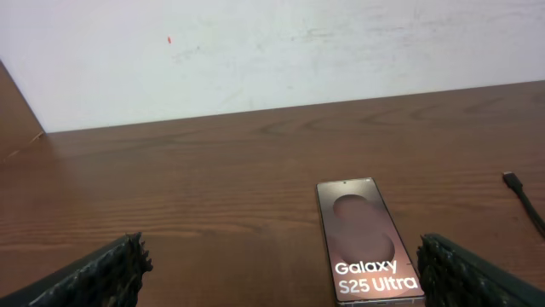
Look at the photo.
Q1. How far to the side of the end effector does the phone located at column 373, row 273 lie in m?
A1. right by 0.091 meters

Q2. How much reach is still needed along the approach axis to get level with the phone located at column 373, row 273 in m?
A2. about 0.108 meters

